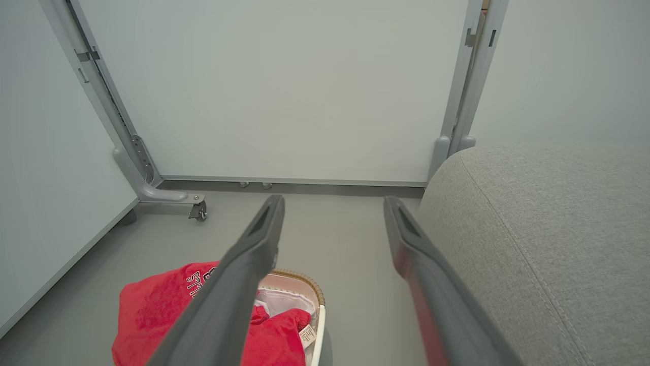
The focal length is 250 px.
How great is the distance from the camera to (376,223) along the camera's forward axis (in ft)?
2.490

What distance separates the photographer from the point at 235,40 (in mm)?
617

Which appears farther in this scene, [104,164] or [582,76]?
[104,164]

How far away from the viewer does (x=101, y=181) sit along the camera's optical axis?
66.1cm

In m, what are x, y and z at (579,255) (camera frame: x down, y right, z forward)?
(0.071, 0.248, 0.232)

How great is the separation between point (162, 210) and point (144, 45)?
520mm

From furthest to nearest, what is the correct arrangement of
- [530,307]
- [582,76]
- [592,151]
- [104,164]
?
1. [104,164]
2. [582,76]
3. [592,151]
4. [530,307]

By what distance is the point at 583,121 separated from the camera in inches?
24.70

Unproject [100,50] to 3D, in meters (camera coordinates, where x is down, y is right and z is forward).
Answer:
(-0.365, -0.623, 0.659)

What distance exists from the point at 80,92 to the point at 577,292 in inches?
38.26

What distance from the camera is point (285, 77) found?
0.659 m

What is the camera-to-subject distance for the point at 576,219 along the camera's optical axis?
10.35 inches

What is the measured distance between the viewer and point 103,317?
0.557 meters

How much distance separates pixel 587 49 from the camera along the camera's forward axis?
53.8 centimetres

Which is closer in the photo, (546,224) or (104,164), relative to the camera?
(546,224)

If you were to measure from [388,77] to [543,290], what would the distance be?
1.797 feet

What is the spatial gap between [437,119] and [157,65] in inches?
30.89

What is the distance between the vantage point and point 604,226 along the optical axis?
24.7 cm

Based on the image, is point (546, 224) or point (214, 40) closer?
point (546, 224)

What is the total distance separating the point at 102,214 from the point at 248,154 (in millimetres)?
428

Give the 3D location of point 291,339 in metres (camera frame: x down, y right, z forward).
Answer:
(0.251, -0.053, 0.394)

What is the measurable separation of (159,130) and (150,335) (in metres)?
0.643

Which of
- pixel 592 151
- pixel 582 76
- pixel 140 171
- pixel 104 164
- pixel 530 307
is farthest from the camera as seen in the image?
pixel 140 171
